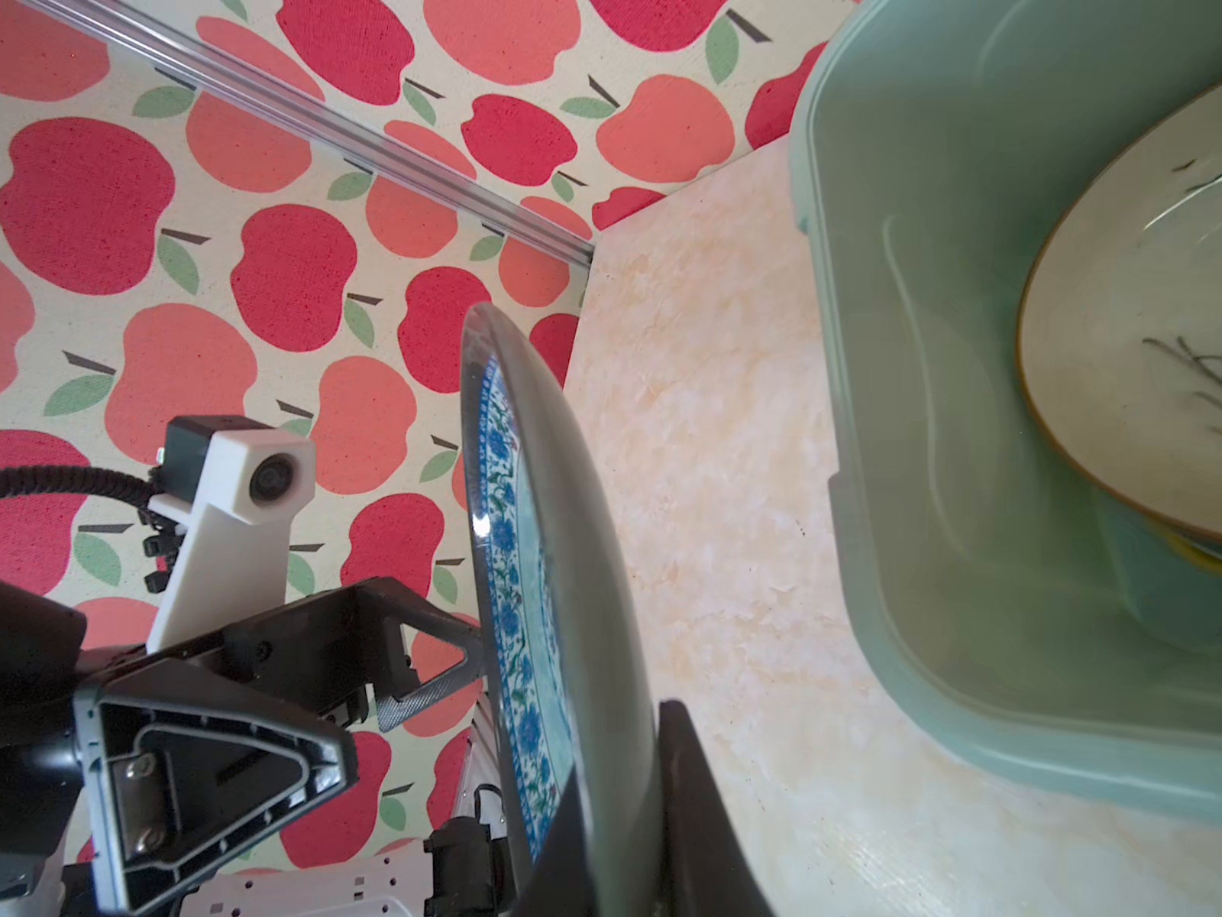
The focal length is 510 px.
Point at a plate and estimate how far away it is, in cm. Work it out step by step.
Location: (1191, 307)
Edges: (1189, 103), (1189, 532)
Apparent size = 532 - 103 = 429 px
Actual size ≈ 16.8 cm
Distance = focal length * actual size / apparent size = 510 * 16.8 / 429 = 20.0 cm
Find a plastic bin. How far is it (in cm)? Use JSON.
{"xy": [967, 109], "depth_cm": 22.4}
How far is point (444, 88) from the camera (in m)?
0.60
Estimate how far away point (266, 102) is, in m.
0.66
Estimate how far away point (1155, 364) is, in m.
0.22
